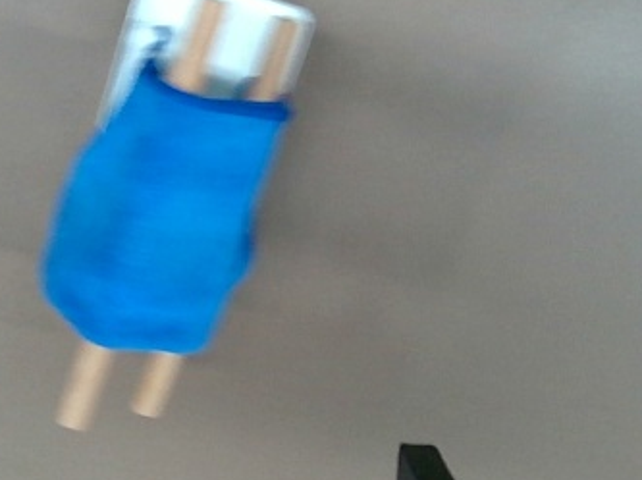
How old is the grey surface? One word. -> Unknown
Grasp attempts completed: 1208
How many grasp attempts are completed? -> 1208 grasp attempts
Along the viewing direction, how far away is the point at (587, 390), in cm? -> 61.3
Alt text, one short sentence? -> A blue cloth lies over two wooden rods on a plain grey surface.
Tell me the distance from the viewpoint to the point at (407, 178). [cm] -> 51.8
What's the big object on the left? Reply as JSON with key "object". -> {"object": "blue cloth"}
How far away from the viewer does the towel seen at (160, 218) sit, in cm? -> 35.6
